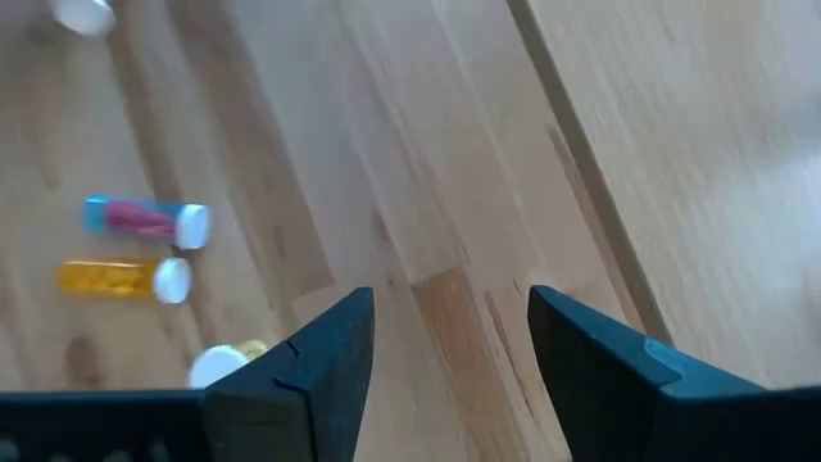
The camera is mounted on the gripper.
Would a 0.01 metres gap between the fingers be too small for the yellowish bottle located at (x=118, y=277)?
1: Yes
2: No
1: Yes
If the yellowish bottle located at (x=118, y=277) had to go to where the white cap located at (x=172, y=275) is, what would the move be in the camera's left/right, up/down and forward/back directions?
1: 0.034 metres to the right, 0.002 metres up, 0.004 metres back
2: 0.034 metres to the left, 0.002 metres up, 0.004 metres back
1: 0.034 metres to the right, 0.002 metres up, 0.004 metres back
